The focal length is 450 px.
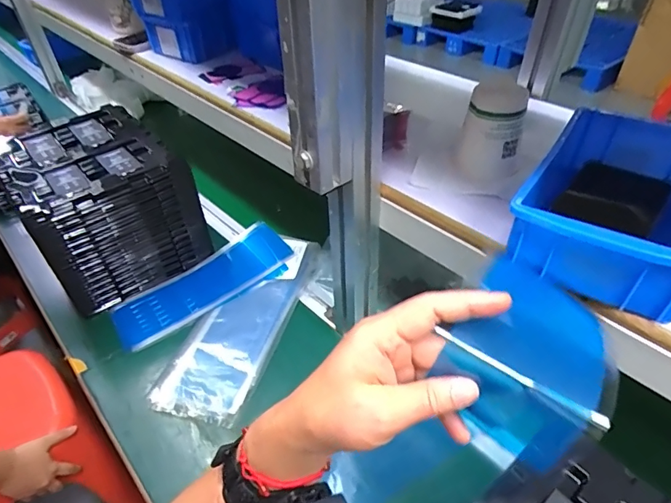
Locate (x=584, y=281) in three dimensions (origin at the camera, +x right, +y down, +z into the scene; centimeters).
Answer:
(18.6, 2.4, 33.9)

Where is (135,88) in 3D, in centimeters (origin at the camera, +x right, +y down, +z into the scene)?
(-49.2, -39.7, 112.1)

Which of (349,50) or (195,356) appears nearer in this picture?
(349,50)

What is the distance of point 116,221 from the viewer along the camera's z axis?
594 millimetres

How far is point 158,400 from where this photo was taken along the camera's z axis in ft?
1.729

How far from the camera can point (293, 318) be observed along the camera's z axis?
642mm

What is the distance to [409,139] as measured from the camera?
19.81 inches

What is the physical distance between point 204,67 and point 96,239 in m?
0.328

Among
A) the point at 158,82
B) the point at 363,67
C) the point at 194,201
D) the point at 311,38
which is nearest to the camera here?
the point at 311,38

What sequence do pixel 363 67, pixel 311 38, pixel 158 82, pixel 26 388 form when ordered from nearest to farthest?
pixel 311 38 < pixel 363 67 < pixel 158 82 < pixel 26 388

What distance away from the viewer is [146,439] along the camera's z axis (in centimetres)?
49.6

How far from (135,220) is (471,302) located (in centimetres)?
51.0

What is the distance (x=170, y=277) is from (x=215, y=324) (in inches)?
5.31

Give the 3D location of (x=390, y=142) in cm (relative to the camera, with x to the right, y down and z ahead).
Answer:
(6.0, -11.8, 50.4)

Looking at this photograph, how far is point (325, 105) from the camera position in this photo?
0.371 metres

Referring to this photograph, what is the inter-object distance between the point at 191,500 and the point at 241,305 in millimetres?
323

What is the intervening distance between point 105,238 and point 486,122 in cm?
48.9

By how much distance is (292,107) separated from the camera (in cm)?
38.4

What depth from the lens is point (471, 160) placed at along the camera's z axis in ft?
1.570

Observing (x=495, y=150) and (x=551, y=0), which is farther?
(x=551, y=0)

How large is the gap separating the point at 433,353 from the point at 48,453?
789 millimetres

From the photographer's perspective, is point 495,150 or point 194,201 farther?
point 194,201

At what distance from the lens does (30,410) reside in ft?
2.763
